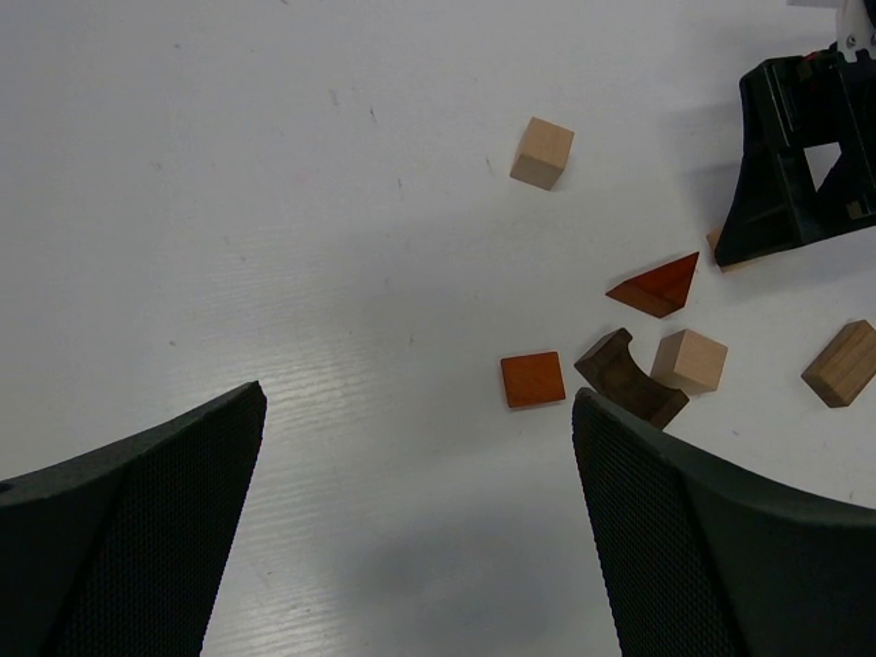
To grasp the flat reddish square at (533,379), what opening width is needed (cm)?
I'd put it at 3.7 cm.

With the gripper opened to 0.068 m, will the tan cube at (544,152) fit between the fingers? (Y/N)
Y

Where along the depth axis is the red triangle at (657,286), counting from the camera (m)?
0.333 m.

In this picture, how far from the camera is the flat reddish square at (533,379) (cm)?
It's 32.2 cm away.

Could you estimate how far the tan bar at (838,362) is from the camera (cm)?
35.6 cm, roughly.

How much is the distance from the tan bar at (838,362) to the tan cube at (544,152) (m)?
Best guess: 0.243 m.

